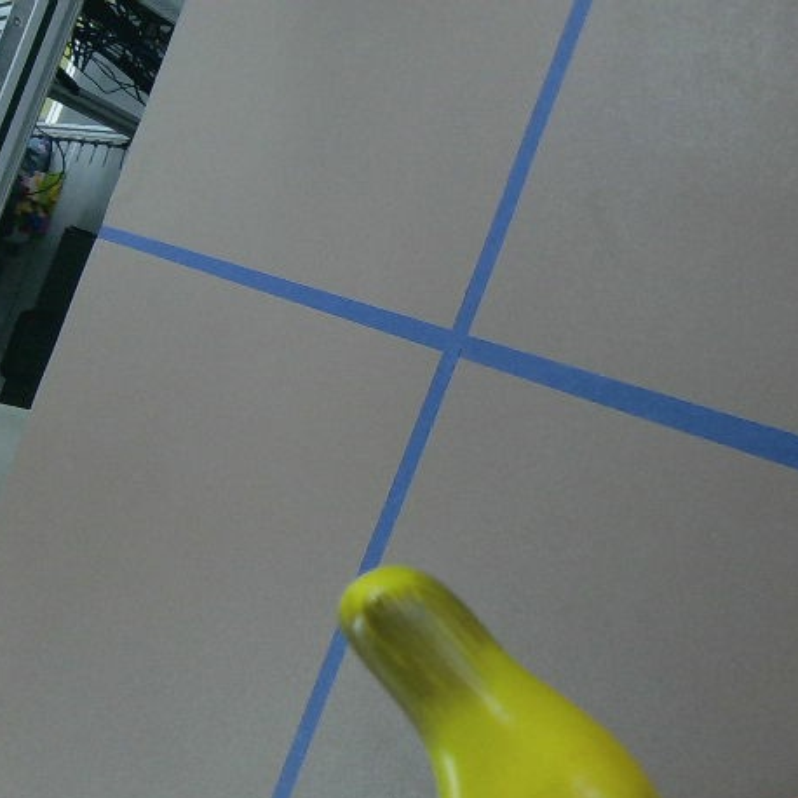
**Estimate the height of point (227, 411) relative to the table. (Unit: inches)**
0.0 inches

